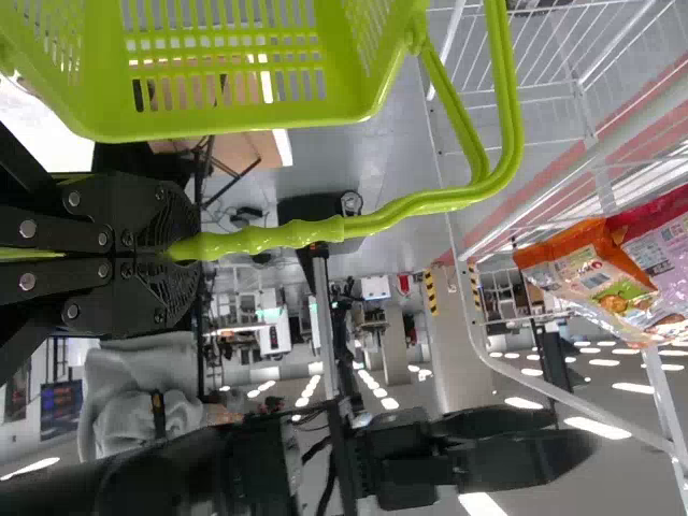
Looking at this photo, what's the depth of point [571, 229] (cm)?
~51.5cm
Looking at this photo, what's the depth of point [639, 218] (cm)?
~43.8cm
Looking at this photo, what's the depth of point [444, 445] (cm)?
~28.9cm
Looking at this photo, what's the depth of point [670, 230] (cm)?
~39.1cm
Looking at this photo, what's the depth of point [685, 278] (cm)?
~39.6cm
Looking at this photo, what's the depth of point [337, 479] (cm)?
~32.1cm
